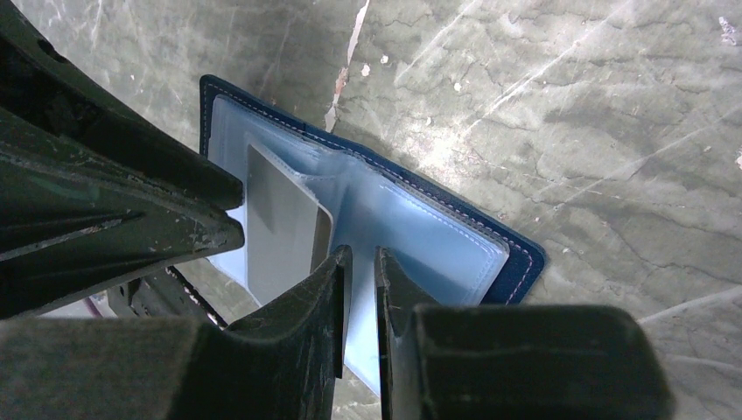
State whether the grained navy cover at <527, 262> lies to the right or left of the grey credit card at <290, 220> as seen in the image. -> right
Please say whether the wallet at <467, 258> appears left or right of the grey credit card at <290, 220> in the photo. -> right
